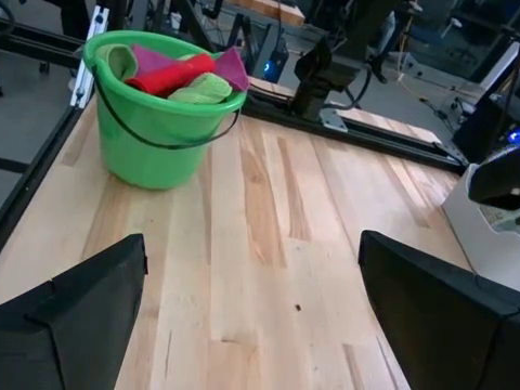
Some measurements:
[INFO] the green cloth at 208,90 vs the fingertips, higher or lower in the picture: Higher
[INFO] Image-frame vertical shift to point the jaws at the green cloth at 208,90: Up
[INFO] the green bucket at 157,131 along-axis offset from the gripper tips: 233 millimeters
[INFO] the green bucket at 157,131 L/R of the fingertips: Left
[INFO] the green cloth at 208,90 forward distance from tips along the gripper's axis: 241 millimeters
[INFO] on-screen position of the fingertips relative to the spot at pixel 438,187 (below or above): Below
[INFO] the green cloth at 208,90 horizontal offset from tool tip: 29 millimeters left
